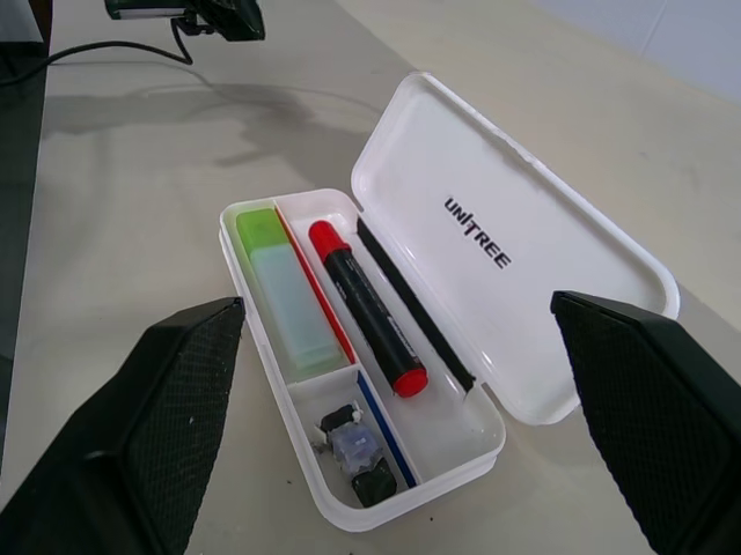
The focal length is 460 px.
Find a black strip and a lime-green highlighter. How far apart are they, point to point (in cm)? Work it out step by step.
Black strip: at (425, 323), depth ≈ 25.7 cm
Lime-green highlighter: at (313, 347), depth ≈ 23.9 cm
Gap in the image plane ≈ 6.2 cm
Depth gap = 25.7 - 23.9 = 1.8 cm
Total distance = √(gap in the image plane² + depth gap²) = √(6.2² + 1.8²) = 6.5 cm
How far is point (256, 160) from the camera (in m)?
0.37
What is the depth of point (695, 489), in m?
0.06
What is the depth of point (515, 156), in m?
0.23
